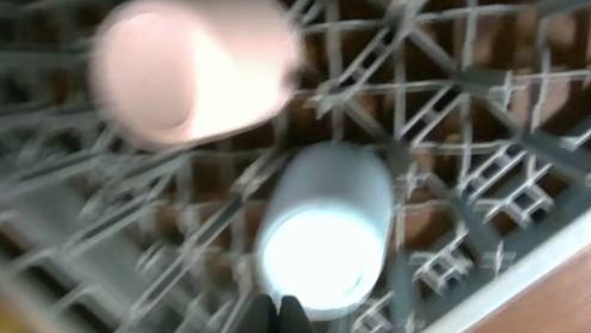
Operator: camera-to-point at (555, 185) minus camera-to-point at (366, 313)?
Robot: Just about -4.0 cm.
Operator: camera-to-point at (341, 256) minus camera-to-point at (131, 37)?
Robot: Just about 2.9 cm.
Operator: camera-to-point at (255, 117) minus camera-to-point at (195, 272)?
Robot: Just about -10.9 cm.
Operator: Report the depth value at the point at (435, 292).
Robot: Maybe 27.3 cm.
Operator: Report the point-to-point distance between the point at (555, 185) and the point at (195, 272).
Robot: 25.4 cm or so.
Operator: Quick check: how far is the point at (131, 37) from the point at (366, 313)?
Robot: I'd say 23.7 cm.
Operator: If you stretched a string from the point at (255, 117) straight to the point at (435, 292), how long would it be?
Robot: Approximately 18.0 cm.
